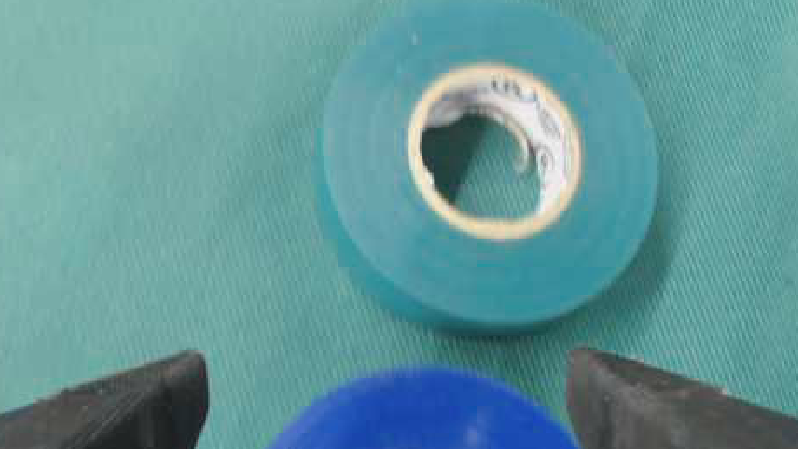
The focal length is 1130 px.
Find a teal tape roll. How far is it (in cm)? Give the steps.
Position in the image: (507, 61)
Endpoints: (323, 162), (656, 162)
Apparent size = 656 − 323 = 333 px
Actual size ≈ 7.1 cm
Depth = focal length × actual size / apparent size = 1130 × 7.1 / 333 = 24.1 cm
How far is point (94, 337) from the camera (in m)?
0.227
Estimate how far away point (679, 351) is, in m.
0.250
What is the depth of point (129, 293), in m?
0.230
